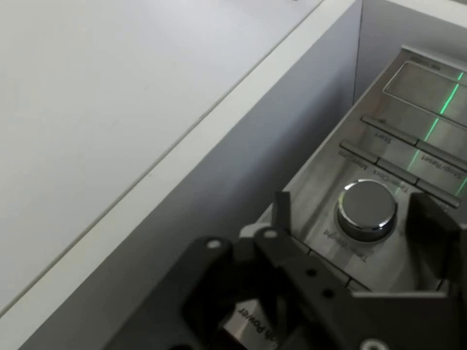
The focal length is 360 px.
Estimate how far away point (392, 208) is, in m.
0.165
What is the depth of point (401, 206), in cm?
17.9
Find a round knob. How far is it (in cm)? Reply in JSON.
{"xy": [367, 204], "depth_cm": 16.7}
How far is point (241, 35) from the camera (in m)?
0.238
